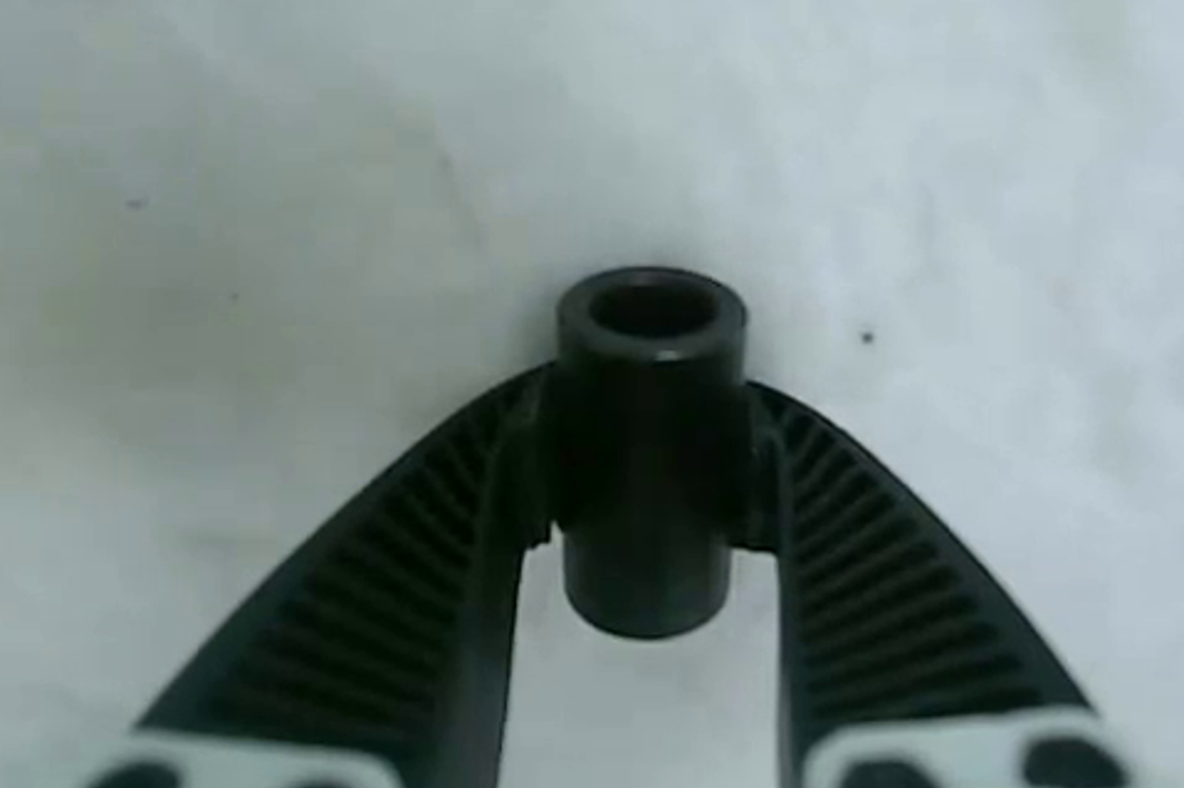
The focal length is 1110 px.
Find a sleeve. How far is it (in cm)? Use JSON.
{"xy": [651, 463], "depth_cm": 11.4}
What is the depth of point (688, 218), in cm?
11.3
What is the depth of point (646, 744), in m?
0.146
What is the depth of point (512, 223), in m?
0.114
